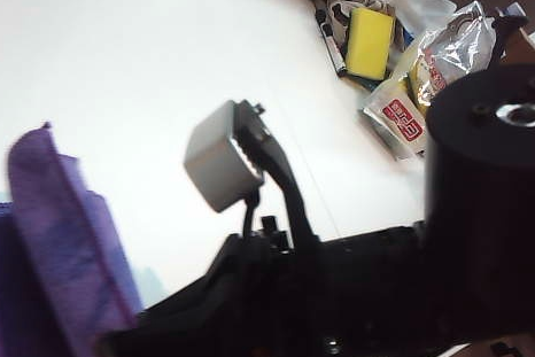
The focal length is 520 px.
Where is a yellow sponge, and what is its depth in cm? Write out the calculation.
Location: (370, 32)
Opposite edges: (365, 77), (373, 11)
Size in the image = √((373 - 365)² + (77 - 11)²) = 66 px
Actual size ≈ 10.6 cm
Distance from the camera = focal length × actual size / size in the image = 520 × 10.6 / 66 = 83.5 cm
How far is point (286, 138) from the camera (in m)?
0.65
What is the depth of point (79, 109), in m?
0.44
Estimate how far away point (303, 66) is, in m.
0.79
